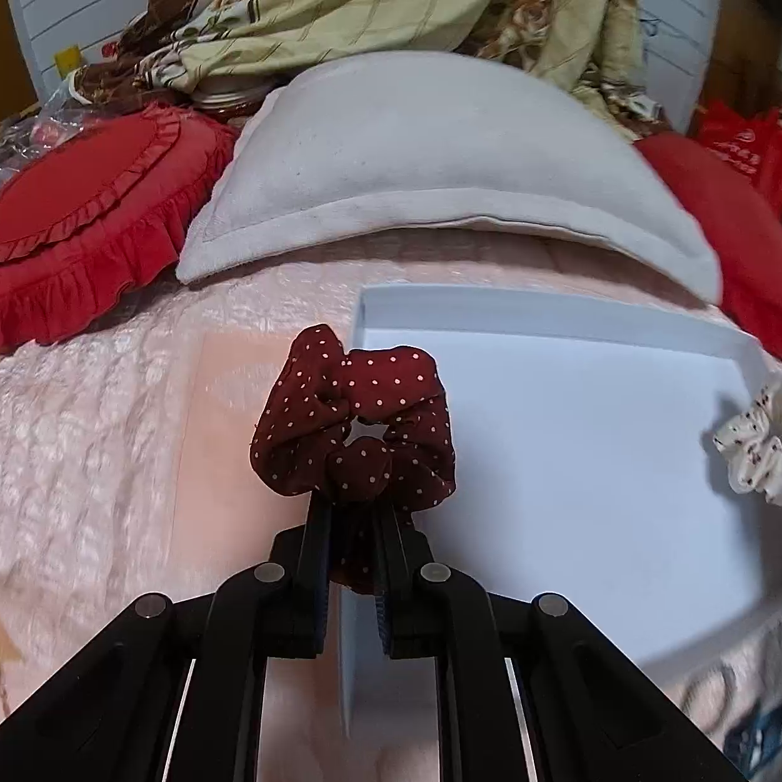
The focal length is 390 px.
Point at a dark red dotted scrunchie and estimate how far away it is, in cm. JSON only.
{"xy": [326, 387], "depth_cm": 11.3}
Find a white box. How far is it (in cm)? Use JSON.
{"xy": [587, 410], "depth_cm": 19.0}
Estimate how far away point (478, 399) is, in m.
0.196
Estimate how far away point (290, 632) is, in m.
0.062
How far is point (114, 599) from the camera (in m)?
0.152
